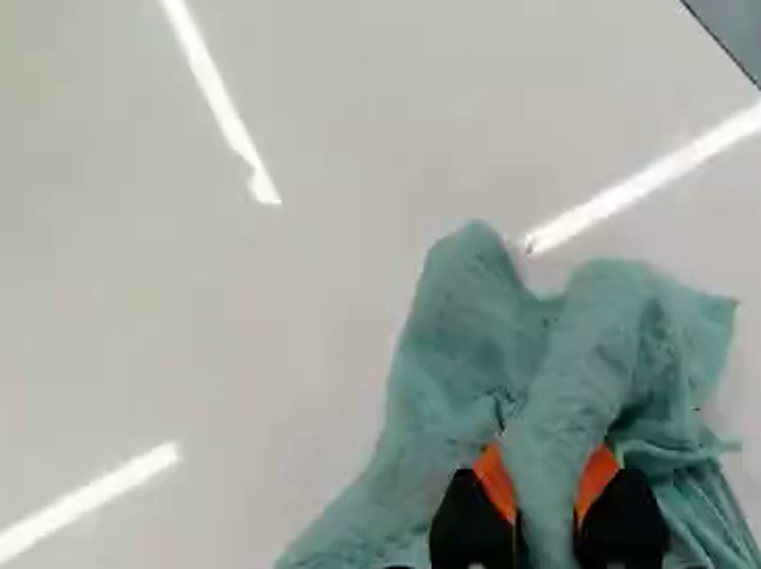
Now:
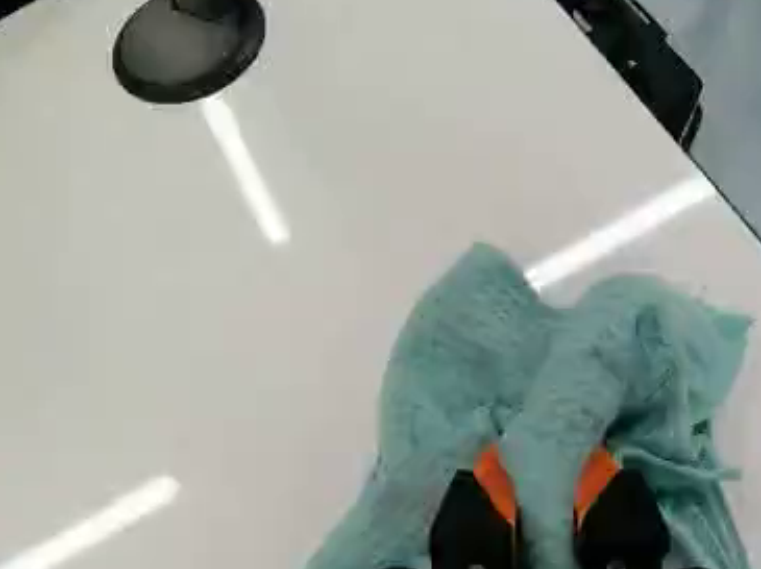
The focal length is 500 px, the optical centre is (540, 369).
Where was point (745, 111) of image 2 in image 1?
[741, 54]
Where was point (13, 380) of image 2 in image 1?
[45, 191]
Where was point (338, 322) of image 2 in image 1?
[348, 134]
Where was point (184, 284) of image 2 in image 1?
[202, 105]
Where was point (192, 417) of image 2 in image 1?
[214, 217]
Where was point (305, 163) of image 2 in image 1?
out of view
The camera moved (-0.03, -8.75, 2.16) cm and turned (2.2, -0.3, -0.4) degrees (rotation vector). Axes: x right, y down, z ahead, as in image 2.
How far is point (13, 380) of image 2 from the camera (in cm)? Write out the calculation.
Match in image 1: (45, 191)
Lens distortion: too large to triangulate
Depth by eye: about 23.1 cm
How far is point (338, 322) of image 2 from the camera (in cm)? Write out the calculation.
Match in image 1: (348, 134)
Lens distortion: small
Corrected for the turn = (348, 134) rotated by (-2.2, 0.3, 0.4) degrees = (356, 156)
Parallax in y = 156 - 322 = -166 px
Pixels from centre = 156 - 369 = -213 px
Depth = (focal length * move down - pixels from centre * move ahead) / parallax = (500 * (-8.75) - (-213) * 2.16) / (-166) = (-4375 - (-460.08)) / (-166) = -3914.92 / (-166) = 23.6 cm
